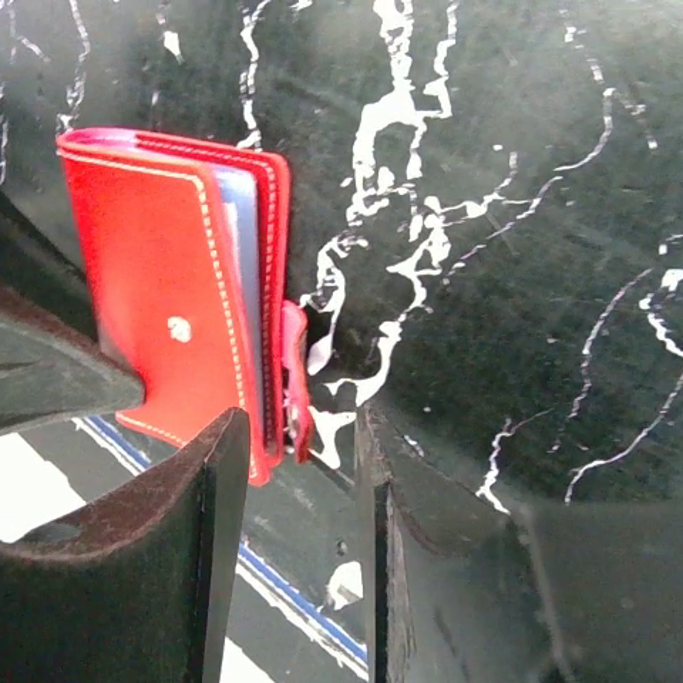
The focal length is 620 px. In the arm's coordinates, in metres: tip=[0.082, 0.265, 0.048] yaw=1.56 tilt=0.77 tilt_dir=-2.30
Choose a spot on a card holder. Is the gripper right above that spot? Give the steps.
Card holder: pixel (198, 320)
Going straight down, the gripper lands at: (375, 370)
Gap right in the image ≈ -0.044 m
Gap up in the image ≈ 0.014 m
Image right, in the arm's axes = (cos(yaw), sin(yaw)) = (cos(1.56), sin(1.56)) = (0.011, 1.000)
Image up, in the arm's axes = (-sin(yaw), cos(yaw)) = (-1.000, 0.011)
Move = gap right × image right + gap up × image up = -0.044 × (0.011, 1.000) + 0.014 × (-1.000, 0.011) = (-0.014, -0.044) m
Goal = tip + move = (0.082, 0.265) + (-0.014, -0.044) = (0.068, 0.221) m
Distance to move = √((-0.014)² + (-0.044)²) = 0.046 m
Lined up (within 0.02 m)? 0.046 ≥ 0.02, so no
